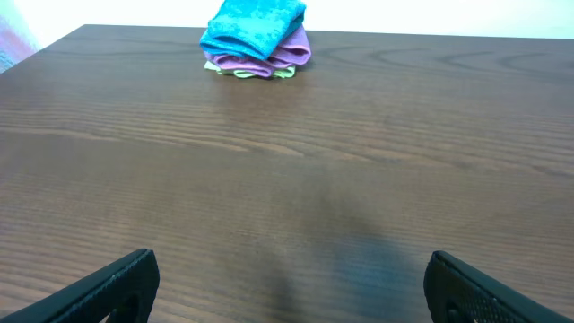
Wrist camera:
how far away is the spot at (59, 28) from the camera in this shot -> 66.2 cm
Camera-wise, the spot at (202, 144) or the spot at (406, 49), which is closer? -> the spot at (202, 144)
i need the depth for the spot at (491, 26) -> 53.0 cm
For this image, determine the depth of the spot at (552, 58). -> 46.1 cm
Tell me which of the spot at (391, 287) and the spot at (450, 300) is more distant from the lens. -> the spot at (391, 287)
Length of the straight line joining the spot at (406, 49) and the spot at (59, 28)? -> 75.7 cm
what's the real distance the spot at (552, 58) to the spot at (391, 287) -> 49.5 cm
